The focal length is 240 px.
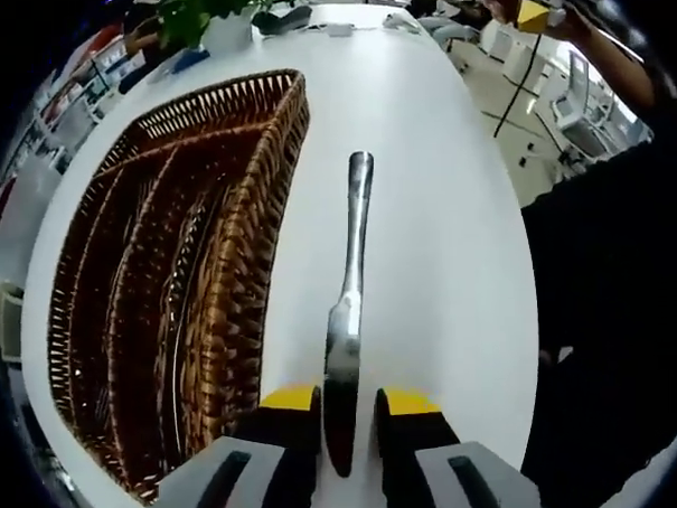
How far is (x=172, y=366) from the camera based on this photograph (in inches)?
4.68

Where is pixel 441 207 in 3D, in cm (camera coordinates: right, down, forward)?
(7.4, -3.5, 15.8)

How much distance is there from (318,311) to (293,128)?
13.5 cm

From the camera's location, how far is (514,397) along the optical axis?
0.101 m

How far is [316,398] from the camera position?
8.8cm

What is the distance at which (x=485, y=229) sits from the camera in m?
0.150

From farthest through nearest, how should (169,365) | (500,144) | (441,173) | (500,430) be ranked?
(500,144)
(441,173)
(169,365)
(500,430)

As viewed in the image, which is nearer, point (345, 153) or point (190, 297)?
point (190, 297)

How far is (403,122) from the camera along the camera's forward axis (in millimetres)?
200

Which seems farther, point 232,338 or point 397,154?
point 397,154

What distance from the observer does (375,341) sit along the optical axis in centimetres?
12.5

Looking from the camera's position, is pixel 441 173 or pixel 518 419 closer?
pixel 518 419

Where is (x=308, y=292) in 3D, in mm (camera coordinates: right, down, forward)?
(-18, 23, 138)

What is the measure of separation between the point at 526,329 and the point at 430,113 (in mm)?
224

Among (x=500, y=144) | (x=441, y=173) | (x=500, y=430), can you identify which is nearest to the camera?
(x=500, y=430)

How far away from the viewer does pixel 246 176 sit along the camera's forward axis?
0.110 m

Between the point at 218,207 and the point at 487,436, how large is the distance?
0.817 feet

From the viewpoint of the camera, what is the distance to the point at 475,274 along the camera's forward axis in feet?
0.450

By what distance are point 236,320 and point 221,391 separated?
34 millimetres

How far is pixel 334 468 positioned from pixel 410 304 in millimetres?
110

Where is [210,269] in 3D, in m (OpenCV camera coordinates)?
(-0.087, 0.009, 0.145)

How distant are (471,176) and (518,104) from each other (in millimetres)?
2517

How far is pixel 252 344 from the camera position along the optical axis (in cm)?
11.5
